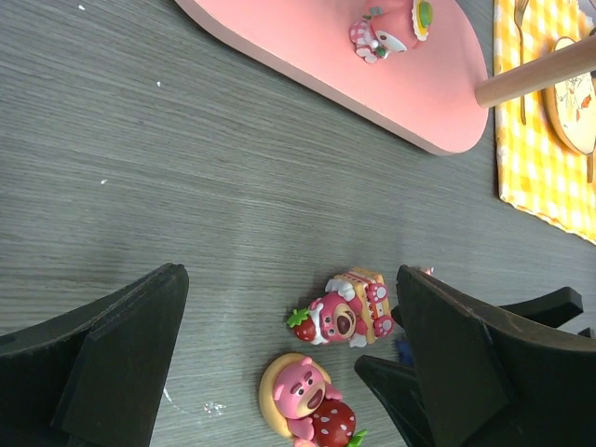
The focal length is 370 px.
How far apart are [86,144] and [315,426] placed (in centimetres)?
22.0

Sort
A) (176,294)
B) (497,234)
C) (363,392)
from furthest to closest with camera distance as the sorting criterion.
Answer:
(497,234)
(363,392)
(176,294)

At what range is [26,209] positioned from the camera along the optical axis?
186 mm

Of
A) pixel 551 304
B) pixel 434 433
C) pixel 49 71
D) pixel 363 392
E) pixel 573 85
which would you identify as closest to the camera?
pixel 434 433

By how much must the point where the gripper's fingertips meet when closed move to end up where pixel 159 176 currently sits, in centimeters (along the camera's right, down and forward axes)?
(-8.3, -4.9, 7.8)

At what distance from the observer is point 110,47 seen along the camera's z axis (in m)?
0.216

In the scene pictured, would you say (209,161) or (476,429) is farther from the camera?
(209,161)

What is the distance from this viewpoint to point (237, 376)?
0.809 ft

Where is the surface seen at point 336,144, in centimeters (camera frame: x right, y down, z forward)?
(3.3, -7.0, 31.6)

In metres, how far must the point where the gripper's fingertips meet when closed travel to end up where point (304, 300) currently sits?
0.140

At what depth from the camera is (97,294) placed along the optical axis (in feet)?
0.663

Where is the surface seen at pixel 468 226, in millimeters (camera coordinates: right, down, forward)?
(200, 1, 428)

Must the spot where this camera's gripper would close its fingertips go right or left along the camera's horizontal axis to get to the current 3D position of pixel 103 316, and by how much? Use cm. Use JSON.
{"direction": "left", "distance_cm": 4.4}

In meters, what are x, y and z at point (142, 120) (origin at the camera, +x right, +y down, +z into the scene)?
(-0.096, -0.065, 0.223)

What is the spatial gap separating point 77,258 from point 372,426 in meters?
0.269

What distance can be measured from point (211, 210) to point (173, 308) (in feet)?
0.397

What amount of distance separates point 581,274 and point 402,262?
47.5cm

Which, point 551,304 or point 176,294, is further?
point 551,304

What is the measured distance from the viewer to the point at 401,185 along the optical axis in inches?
14.26

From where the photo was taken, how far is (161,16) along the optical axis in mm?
235

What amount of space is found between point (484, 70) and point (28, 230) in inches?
18.16

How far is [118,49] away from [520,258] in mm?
521

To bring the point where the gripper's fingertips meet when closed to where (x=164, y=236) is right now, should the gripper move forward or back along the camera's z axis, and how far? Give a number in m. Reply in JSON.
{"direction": "forward", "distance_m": 0.077}

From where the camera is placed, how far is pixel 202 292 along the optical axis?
23.7 cm

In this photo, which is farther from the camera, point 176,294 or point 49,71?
point 49,71

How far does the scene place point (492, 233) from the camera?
0.458 meters

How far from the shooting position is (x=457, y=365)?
9.3cm
